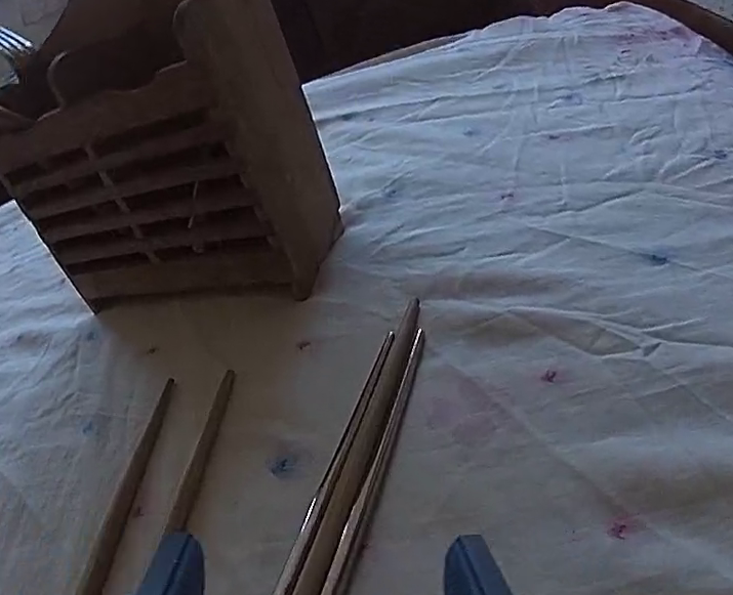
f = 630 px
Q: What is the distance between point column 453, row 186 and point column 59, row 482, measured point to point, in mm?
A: 235 millimeters
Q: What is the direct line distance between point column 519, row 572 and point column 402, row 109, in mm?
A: 339 millimeters
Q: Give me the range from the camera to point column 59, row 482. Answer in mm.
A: 232 millimeters
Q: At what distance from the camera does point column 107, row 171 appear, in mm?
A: 267 millimeters
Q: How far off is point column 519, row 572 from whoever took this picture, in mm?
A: 154 millimeters
